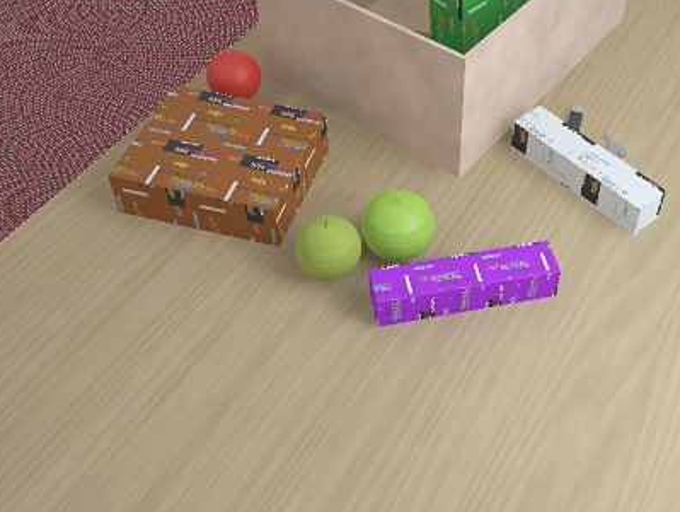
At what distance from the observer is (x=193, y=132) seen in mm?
1056

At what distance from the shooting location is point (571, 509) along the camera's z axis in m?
0.801

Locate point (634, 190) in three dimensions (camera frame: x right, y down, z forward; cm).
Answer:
(31.9, -7.0, 98.4)

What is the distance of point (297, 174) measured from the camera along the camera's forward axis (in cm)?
101.8

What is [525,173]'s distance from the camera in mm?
1070

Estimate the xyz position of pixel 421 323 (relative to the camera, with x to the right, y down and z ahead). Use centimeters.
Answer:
(8.2, 6.7, 93.9)

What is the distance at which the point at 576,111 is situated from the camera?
1125 millimetres

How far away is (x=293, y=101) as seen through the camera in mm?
1172

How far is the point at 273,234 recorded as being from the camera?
100.2 centimetres

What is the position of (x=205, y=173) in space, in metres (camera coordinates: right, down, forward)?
(-0.140, -0.088, 1.012)

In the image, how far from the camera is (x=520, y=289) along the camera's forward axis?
3.056 feet

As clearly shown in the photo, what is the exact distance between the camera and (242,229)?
3.323 feet
